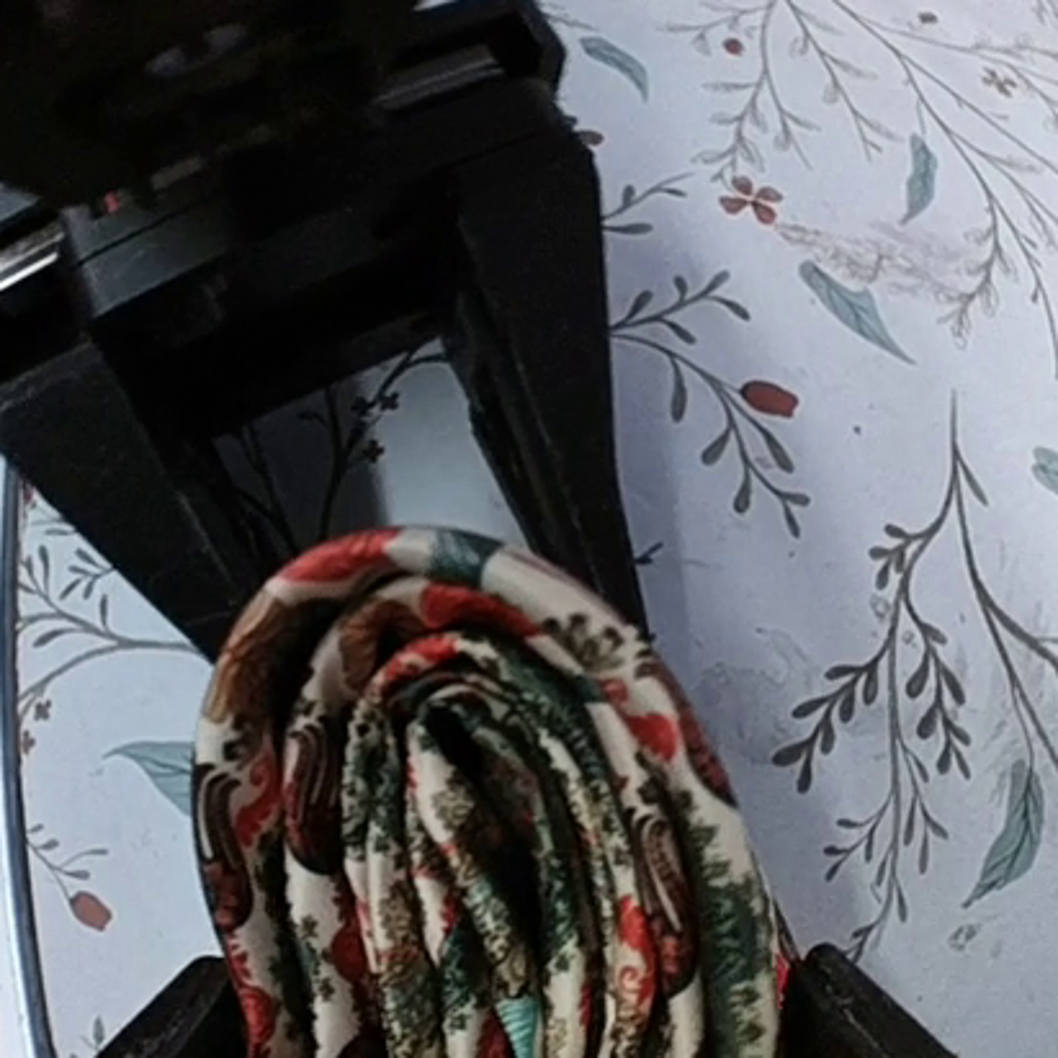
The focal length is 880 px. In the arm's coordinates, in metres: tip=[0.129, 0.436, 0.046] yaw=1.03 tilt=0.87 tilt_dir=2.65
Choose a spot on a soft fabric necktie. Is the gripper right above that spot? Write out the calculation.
Soft fabric necktie: at (490, 902)
Spot straight below the gripper: (515, 998)
Gap right in the image ≈ -0.001 m
Gap up in the image ≈ 0.011 m
Image right, in the arm's axes = (cos(yaw), sin(yaw)) = (cos(1.03), sin(1.03)) = (0.515, 0.857)
Image up, in the arm's axes = (-sin(yaw), cos(yaw)) = (-0.857, 0.515)
Move = gap right × image right + gap up × image up = -0.001 × (0.515, 0.857) + 0.011 × (-0.857, 0.515) = (-0.010, 0.005) m
New position = tip + move = (0.129, 0.436) + (-0.010, 0.005) = (0.119, 0.441) m
Length of the move = √((-0.010)² + 0.005²) = 0.011 m
Lined up (within 0.02 m)? 0.011 < 0.02, so yes
